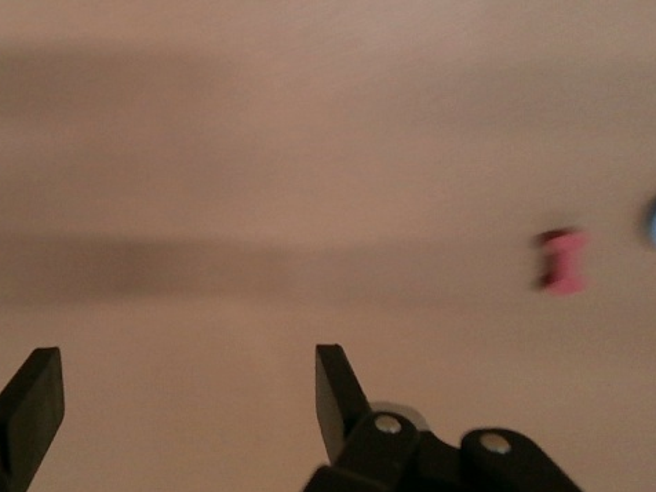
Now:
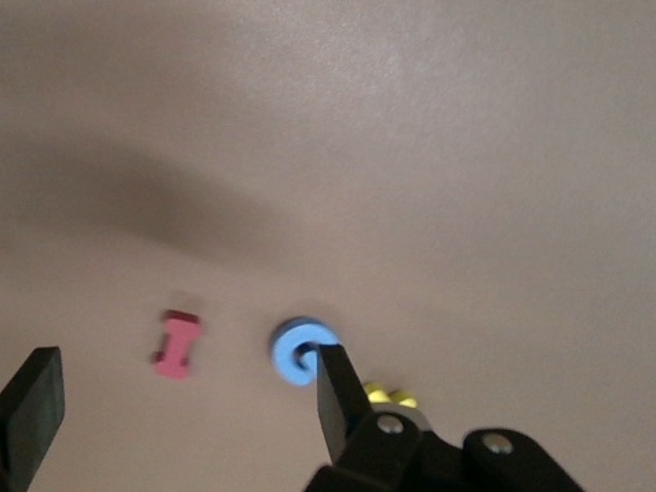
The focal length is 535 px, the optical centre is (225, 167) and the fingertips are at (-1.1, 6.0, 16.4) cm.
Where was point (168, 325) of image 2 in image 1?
[548, 247]
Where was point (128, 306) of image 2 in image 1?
[498, 245]
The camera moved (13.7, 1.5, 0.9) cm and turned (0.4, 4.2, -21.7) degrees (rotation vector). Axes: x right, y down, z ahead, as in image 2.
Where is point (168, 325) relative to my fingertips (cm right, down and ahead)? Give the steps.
In image 1: (548, 247)
Lens distortion: small
Corrected for the turn = (548, 247) rotated by (-0.4, -4.2, 21.7) degrees = (448, 350)
Disparity in x = 448 - 168 = 280 px
Pixels from centre = 448 - 225 = 223 px
Depth = (focal length · move right - pixels from centre · move ahead) / disparity = (535 · 13.7 - 223 · 0.9) / 280 = (7329.5 - 200.7) / 280 = 7128.8 / 280 = 25.5 cm
Right of the camera = (x - centre x) · depth / focal length = (168 - 225) · 25.5 / 535 = -2.7 cm
Down from the camera = (y - centre y) · depth / focal length = (325 - 167) · 25.5 / 535 = 7.5 cm
Offset = (right, down, depth) - fingertips = (-2.7, 7.5, 25.5) - (-1.1, 6.0, 16.4) = (-1.6, 1.5, 9.1) cm
Between the fingers? no
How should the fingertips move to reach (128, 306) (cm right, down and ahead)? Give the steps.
In image 1: (498, 245)
Lens distortion: small
Corrected for the turn = (498, 245) rotated by (-0.4, -4.2, 21.7) degrees = (405, 332)
Disparity in x = 405 - 128 = 277 px
Pixels from centre = 405 - 225 = 180 px
Depth = (focal length · move right - pixels from centre · move ahead) / disparity = (535 · 13.7 - 180 · 0.9) / 277 = (7329.5 - 162) / 277 = 7167.5 / 277 = 25.9 cm
Right of the camera = (x - centre x) · depth / focal length = (128 - 225) · 25.9 / 535 = -4.7 cm
Down from the camera = (y - centre y) · depth / focal length = (306 - 167) · 25.9 / 535 = 6.7 cm
Offset = (right, down, depth) - fingertips = (-4.7, 6.7, 25.9) - (-1.1, 6.0, 16.4) = (-3.6, 0.7, 9.5) cm
Between the fingers? no
